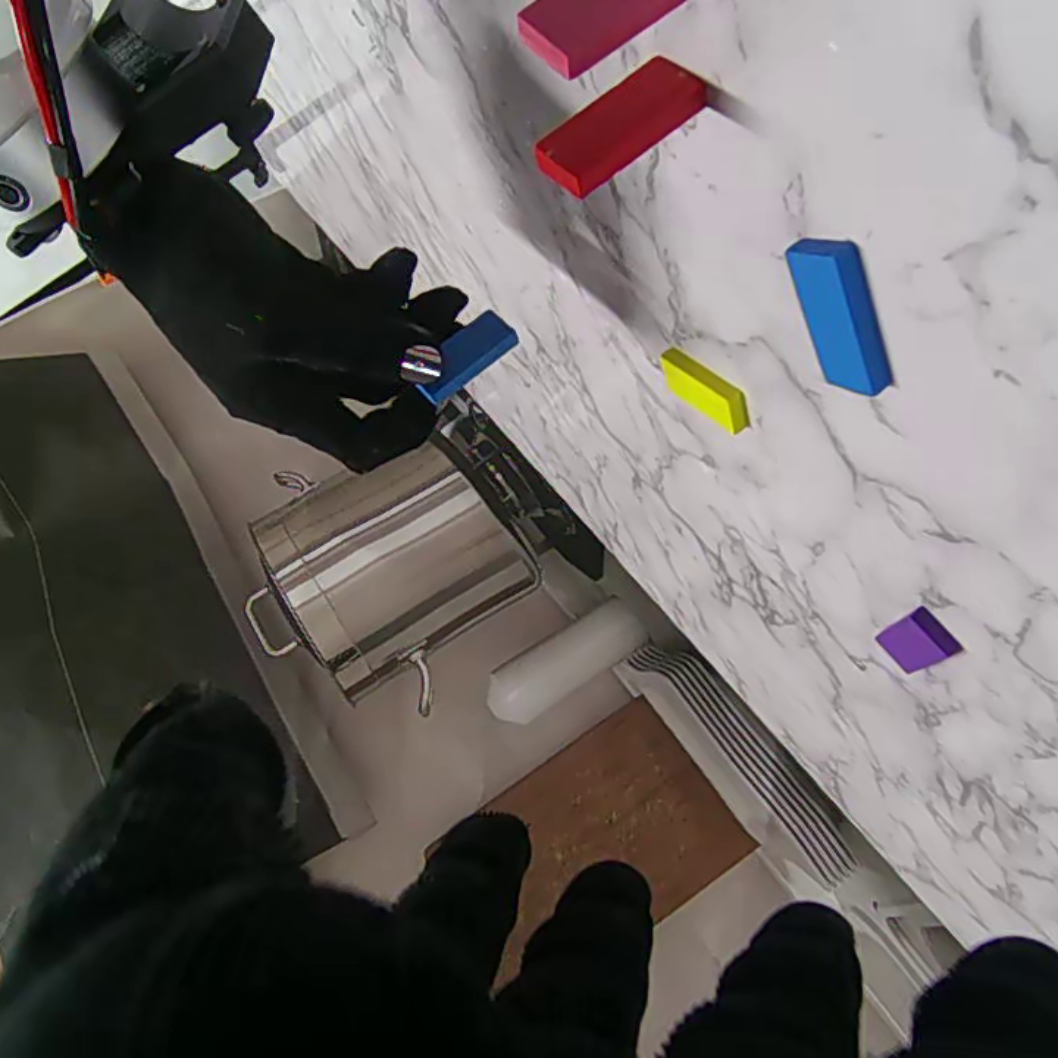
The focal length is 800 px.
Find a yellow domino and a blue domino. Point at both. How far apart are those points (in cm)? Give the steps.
Yellow domino: pixel (694, 379), depth ≈ 32.0 cm
Blue domino: pixel (823, 262), depth ≈ 20.4 cm
Offset across the image ≈ 1.0 cm
Depth offset = 32.0 - 20.4 = 11.6 cm
Total distance = sqrt(offset across the image^2 + depth offset^2) = sqrt(1.0^2 + 11.6^2) = 11.6 cm
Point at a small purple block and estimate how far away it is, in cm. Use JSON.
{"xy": [916, 637], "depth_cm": 30.0}
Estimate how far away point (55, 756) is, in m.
0.797
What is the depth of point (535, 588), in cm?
82.4
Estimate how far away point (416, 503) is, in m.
0.902
